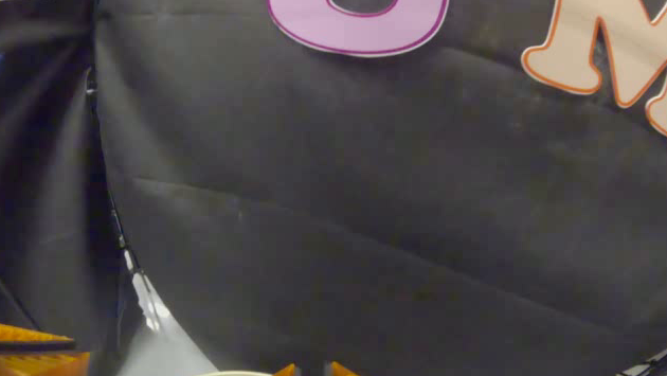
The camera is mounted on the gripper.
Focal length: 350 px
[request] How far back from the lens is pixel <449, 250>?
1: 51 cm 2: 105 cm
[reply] 1: 51 cm
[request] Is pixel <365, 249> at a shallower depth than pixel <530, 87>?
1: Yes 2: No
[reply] 2: No
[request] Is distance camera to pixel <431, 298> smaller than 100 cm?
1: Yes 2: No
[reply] 1: Yes
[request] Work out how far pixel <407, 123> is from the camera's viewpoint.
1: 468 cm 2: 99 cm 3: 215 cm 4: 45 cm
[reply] 4: 45 cm
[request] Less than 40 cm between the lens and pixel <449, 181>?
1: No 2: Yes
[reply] 1: No
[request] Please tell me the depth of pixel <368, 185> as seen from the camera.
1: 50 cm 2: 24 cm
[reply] 1: 50 cm
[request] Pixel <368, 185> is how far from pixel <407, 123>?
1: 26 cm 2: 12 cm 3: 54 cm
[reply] 2: 12 cm
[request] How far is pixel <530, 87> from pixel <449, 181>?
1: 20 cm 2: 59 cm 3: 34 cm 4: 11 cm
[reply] 1: 20 cm
